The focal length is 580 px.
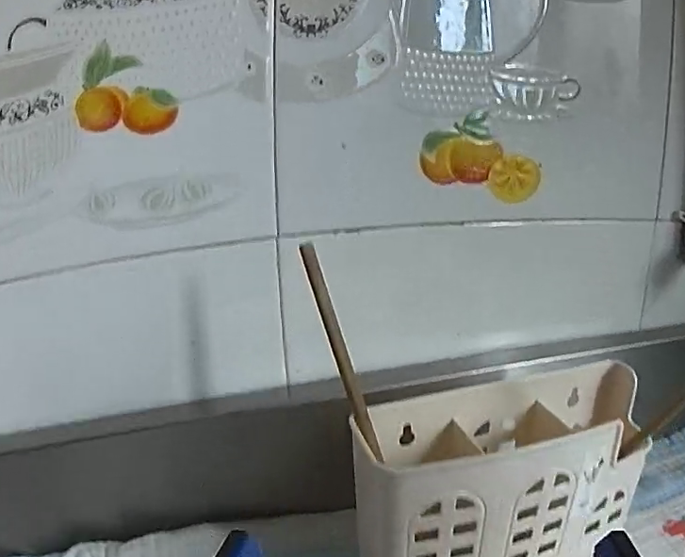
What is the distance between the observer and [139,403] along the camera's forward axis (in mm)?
386

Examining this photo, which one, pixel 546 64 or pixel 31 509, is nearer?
pixel 31 509

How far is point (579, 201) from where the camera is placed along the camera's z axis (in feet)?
1.44

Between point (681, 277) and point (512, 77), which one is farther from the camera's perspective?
point (681, 277)

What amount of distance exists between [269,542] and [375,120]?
0.988 feet

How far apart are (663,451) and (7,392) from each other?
0.57 m

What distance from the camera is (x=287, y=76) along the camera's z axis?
355 mm

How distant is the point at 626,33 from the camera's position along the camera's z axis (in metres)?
0.40

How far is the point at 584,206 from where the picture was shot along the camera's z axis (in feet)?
1.45

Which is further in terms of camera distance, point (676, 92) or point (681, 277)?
point (681, 277)

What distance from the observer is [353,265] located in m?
0.40

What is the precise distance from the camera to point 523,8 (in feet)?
1.24

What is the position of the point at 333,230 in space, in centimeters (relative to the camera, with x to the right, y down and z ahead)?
(-0.7, -3.3, 39.3)

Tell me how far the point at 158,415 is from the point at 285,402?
89 millimetres

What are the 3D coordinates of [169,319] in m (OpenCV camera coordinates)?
(-0.116, 0.024, 0.377)

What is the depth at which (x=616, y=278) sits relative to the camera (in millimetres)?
470

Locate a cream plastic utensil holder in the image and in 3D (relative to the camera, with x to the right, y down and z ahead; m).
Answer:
(497,526), at (0.085, 0.137, 0.293)

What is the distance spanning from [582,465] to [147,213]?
0.30 meters
